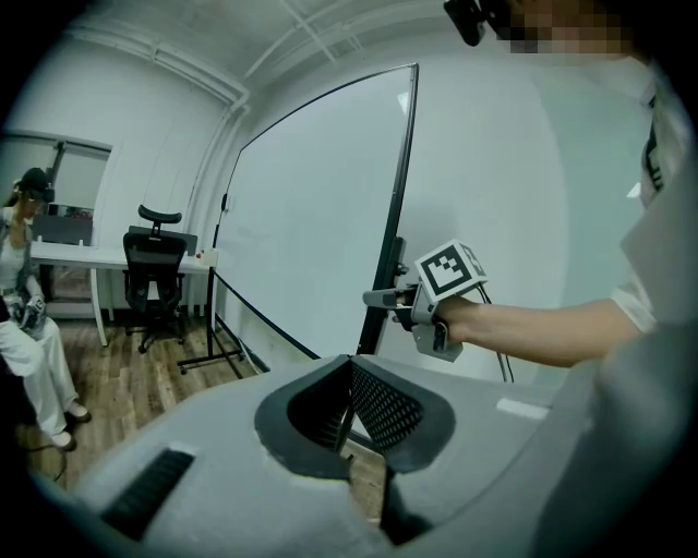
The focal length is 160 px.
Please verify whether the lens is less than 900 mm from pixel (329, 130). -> yes
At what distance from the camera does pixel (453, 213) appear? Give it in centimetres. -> It's roughly 62.0 cm from the lens.
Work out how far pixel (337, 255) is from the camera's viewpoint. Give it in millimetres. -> About 349 mm.
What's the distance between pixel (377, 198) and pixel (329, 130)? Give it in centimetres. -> 32.2 cm or so.
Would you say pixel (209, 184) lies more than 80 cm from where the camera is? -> yes
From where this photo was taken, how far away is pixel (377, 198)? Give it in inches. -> Maybe 11.9 in.
